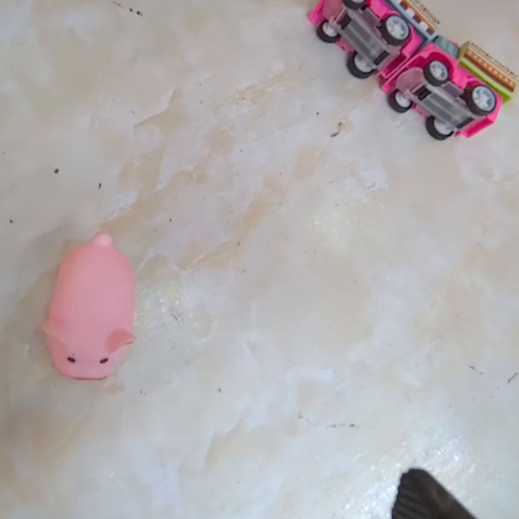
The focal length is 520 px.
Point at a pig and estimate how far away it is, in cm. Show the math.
Location: (91, 312)
Edges: (51, 304), (133, 307)
Size in pixels = sqrt((133 - 51)^2 + (307 - 304)^2) = 82 px
Physical size ≈ 2.9 cm
Depth = focal length * physical size / size in pixels = 520 * 2.9 / 82 = 18.4 cm
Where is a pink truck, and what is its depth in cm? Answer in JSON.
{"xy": [444, 78], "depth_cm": 22.5}
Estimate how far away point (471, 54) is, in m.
0.233
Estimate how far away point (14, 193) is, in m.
0.209
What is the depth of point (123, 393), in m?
0.198
